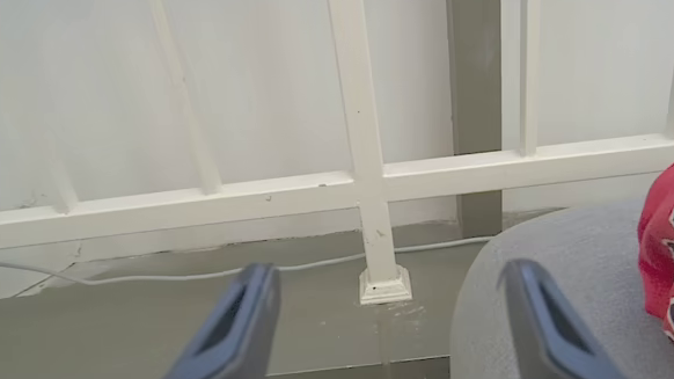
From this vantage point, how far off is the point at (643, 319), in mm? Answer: 298 mm
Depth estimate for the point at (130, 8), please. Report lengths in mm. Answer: 867 mm
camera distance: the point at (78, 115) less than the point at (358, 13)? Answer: no
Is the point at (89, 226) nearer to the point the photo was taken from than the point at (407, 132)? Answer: yes
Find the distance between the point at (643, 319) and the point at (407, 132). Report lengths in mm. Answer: 665 mm
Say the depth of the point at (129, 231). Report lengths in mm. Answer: 757 mm
